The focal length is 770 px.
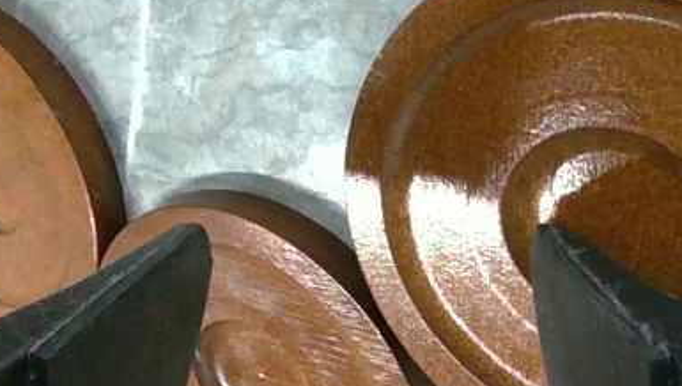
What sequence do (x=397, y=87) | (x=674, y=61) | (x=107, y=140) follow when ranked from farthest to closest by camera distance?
1. (x=107, y=140)
2. (x=397, y=87)
3. (x=674, y=61)

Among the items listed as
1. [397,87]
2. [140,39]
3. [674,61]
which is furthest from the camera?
[140,39]

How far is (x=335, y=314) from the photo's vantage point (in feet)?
0.604

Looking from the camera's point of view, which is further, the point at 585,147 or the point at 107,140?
the point at 107,140

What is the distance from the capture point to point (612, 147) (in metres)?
0.134

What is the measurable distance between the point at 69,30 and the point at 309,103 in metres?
0.077

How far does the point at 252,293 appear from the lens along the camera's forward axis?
19.8 cm

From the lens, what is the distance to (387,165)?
15.7cm

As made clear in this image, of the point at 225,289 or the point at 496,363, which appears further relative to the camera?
the point at 225,289

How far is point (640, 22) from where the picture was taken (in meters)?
0.122

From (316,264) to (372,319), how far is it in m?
0.018

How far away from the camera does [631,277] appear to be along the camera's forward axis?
108mm

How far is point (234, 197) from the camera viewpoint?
0.195 meters

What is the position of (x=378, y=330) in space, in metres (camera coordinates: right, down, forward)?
(0.009, 0.031, 0.179)

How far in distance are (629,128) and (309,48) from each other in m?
0.072

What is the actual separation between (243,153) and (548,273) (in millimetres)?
90

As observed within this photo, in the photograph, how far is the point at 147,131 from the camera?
208 mm

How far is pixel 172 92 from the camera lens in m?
0.197

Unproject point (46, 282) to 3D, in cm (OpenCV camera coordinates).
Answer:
(-9.0, 2.7, 24.5)

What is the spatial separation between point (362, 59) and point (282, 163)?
0.121 ft

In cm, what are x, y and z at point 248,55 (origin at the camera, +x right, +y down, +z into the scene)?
(-2.1, -3.2, 18.0)

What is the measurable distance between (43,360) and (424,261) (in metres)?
0.090
